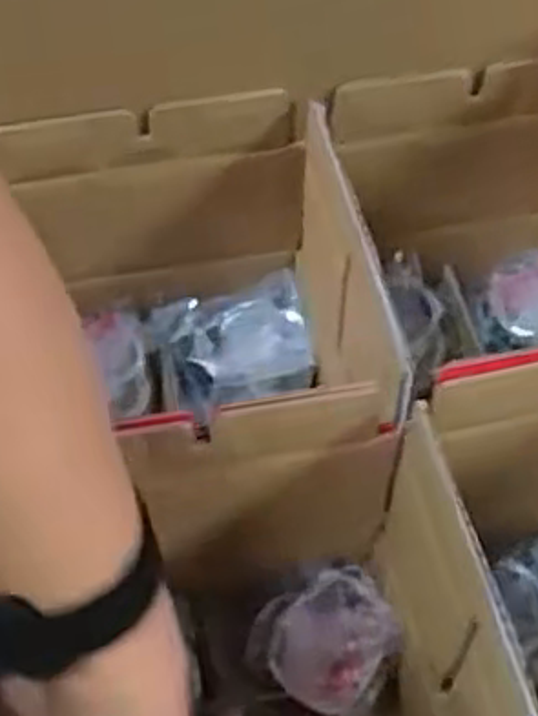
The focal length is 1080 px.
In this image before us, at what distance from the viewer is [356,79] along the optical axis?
21.18 inches

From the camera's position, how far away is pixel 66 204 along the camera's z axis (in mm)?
574

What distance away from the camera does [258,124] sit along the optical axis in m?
0.551

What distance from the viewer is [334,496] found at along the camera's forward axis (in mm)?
521

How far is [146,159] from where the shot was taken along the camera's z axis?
55.7 centimetres

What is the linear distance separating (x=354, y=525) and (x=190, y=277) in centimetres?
18.3

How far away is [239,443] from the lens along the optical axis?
45.9cm

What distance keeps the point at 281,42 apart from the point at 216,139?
0.217 ft

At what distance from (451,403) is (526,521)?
11.8 cm

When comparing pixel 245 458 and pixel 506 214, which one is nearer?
pixel 245 458

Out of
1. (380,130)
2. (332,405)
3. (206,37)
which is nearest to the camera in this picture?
(332,405)

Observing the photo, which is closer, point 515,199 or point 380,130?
point 380,130

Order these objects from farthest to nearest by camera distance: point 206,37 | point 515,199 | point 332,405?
1. point 515,199
2. point 206,37
3. point 332,405

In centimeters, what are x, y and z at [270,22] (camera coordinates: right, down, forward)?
(0.1, -15.9, 50.2)

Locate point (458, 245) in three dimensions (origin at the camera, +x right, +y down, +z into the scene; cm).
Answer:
(11.7, -7.0, 67.2)

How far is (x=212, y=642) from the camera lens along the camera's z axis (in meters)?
0.542

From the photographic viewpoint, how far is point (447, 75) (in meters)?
0.547

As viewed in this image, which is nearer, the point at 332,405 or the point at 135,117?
the point at 332,405

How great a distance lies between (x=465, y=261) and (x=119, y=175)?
0.239m

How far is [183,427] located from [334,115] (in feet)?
0.665

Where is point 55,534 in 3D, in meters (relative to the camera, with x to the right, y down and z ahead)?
(-0.065, 0.053, 0.331)

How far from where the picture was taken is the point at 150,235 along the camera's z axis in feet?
1.984
